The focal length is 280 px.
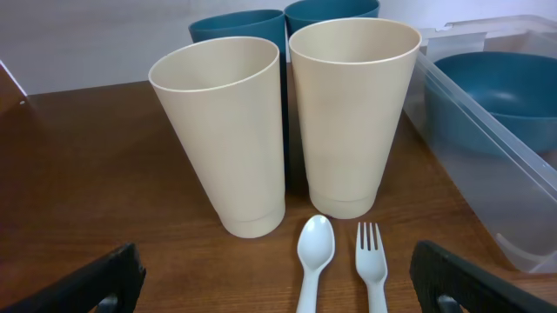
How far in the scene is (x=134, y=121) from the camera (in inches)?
18.88

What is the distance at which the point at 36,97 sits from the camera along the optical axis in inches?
23.82

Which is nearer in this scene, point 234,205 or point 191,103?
point 191,103

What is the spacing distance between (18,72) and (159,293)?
0.643 m

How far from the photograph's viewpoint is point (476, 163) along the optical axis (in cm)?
23.7

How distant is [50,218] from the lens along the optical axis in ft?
1.078

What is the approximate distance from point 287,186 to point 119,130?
315 millimetres

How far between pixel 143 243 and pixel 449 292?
28.6 cm

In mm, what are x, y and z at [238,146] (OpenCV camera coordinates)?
(-28, -7, 194)

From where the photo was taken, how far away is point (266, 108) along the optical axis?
0.621 feet

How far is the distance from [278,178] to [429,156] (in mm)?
205

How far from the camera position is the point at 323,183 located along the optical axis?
0.258 metres

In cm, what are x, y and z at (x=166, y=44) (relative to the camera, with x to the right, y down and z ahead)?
(-22.9, -22.8, 56.8)

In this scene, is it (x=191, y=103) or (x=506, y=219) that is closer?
(x=191, y=103)

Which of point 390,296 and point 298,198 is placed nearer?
point 390,296

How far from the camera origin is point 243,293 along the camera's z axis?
0.778 ft

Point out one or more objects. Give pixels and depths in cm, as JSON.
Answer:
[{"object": "white plastic spoon", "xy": [313, 253], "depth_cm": 25.1}, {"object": "white plastic fork", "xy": [372, 262], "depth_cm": 24.1}]

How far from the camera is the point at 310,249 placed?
25.4 centimetres
